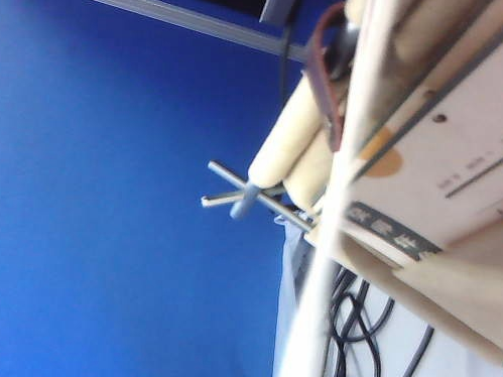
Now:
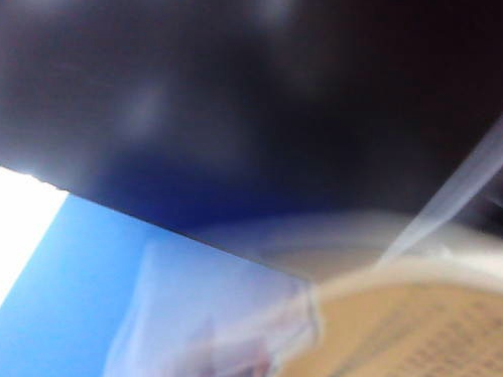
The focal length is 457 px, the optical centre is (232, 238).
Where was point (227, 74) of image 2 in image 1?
out of view
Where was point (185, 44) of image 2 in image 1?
out of view
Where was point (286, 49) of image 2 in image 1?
out of view
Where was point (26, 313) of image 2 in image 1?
out of view
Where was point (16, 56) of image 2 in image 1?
out of view
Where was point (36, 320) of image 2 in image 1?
out of view
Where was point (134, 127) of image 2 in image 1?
out of view
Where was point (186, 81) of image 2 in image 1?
out of view
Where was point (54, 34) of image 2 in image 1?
out of view
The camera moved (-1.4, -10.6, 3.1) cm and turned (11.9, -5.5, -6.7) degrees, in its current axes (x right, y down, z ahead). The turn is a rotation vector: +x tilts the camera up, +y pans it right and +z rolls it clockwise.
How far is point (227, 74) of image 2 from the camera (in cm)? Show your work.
Match in image 1: out of view, so can't triangulate
Depth ≈ 18.3 cm
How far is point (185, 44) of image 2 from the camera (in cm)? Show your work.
Match in image 1: out of view, so can't triangulate
Depth ≈ 17.6 cm
